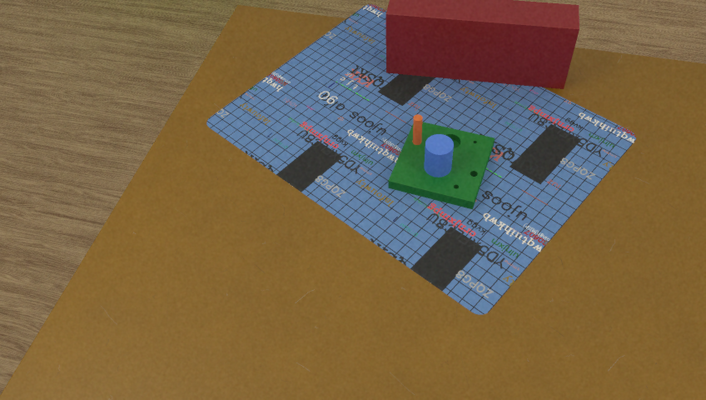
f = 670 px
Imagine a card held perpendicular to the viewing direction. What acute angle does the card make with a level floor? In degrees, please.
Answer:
38
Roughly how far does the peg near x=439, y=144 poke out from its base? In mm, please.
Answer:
36
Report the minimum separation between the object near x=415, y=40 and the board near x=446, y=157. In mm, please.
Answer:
89
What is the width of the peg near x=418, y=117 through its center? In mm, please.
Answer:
10
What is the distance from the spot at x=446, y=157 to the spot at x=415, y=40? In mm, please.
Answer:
178
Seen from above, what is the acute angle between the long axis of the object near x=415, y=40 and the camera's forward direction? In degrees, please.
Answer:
75
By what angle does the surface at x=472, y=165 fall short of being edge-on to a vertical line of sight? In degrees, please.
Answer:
90
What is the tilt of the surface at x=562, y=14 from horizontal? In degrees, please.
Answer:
0
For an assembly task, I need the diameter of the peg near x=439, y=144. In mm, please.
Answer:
29
